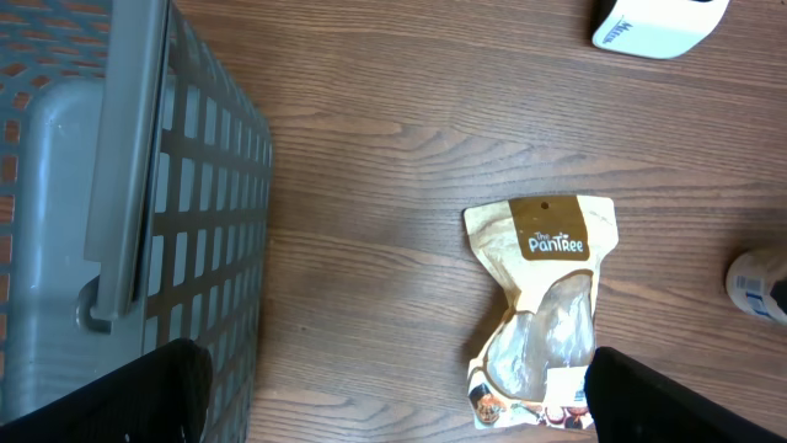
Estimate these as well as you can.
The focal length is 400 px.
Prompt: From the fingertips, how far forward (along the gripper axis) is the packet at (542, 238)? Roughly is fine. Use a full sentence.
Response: Along the tool axis, the packet at (542, 238) sits beyond the tool tip by 26 cm.

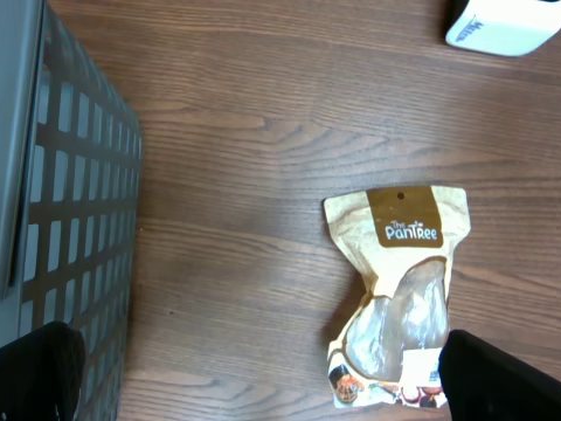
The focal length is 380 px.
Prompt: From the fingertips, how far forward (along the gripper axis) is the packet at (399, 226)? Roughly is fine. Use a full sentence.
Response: Along the tool axis, the packet at (399, 226) sits beyond the tool tip by 26 cm.

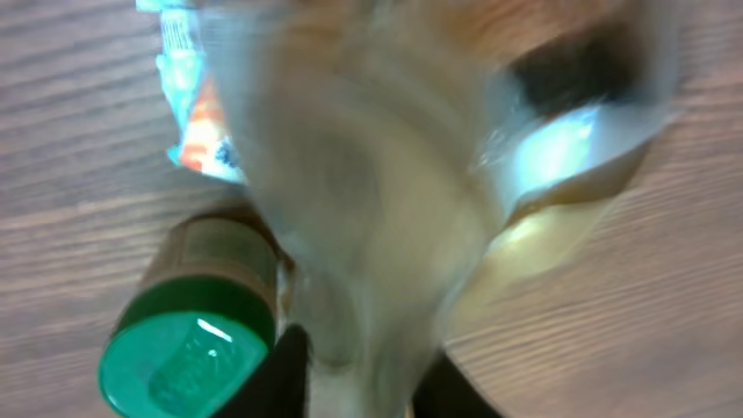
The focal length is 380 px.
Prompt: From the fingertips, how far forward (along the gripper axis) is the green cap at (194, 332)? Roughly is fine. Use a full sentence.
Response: Along the tool axis, the green cap at (194, 332) sits beyond the tool tip by 4 cm.

